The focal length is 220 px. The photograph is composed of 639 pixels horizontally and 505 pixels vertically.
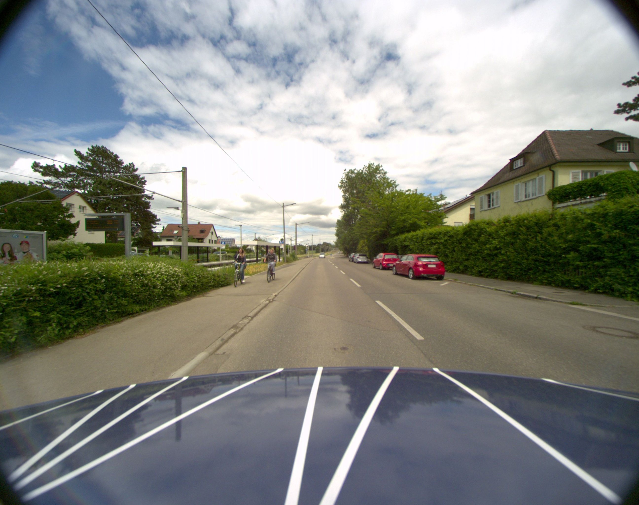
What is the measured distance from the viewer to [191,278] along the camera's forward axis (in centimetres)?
831

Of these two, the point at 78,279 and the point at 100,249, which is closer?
the point at 78,279

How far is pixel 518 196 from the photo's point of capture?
60.5ft

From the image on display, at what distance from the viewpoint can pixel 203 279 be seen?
29.2 ft

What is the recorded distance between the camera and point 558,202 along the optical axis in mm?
15330

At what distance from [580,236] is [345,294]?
8.37m

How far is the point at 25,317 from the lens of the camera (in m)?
3.61

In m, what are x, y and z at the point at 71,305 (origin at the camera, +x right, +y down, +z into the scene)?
(-4.75, 0.95, 4.28)

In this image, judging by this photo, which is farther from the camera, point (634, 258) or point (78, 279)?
point (634, 258)

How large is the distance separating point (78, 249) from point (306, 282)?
2010 centimetres

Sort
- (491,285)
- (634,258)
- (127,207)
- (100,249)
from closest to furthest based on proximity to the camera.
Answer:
(634,258)
(491,285)
(100,249)
(127,207)

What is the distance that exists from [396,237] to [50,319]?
1138 inches

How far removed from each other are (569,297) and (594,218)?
8.95 feet

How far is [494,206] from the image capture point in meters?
21.1

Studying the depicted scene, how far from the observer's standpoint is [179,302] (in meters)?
7.48

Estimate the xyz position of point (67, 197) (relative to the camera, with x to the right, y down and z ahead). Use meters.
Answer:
(-33.68, -7.58, 29.88)

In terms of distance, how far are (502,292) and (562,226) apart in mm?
3115

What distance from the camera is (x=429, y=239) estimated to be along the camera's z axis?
18.7 meters

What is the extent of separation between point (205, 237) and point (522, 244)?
6483 centimetres

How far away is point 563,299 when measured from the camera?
24.3 feet

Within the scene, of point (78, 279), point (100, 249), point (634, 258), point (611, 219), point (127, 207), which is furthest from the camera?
point (127, 207)

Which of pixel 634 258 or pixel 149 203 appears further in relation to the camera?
pixel 149 203

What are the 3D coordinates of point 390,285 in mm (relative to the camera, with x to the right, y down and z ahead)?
(3437, 1488, 11073)
